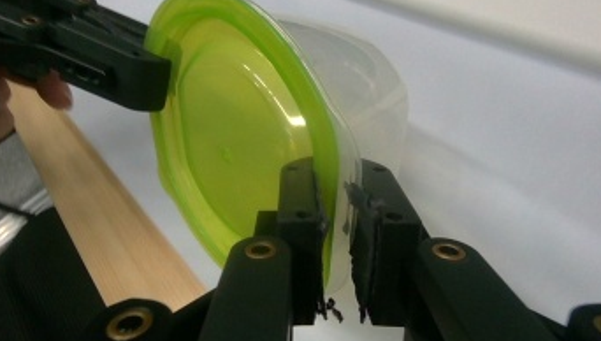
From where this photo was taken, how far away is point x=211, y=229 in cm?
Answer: About 16.3 centimeters.
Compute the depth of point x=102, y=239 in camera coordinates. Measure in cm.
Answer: Estimated at 22.9 centimeters.
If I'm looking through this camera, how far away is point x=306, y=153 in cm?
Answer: The depth is 11.4 centimeters.
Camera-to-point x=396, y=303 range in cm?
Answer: Looks like 7.8 centimeters.
